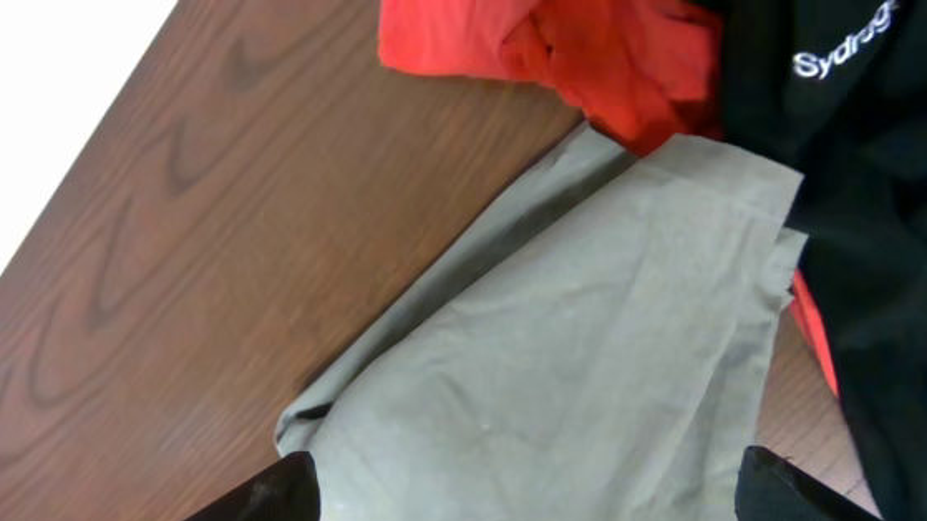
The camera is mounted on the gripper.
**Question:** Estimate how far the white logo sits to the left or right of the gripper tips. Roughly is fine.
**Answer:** Right by 10 centimeters

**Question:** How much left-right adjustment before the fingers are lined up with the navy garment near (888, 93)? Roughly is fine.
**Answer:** Right by 13 centimeters

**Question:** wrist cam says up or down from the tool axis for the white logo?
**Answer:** Up

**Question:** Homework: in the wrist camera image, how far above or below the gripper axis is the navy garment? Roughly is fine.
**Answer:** Up by 6 centimeters

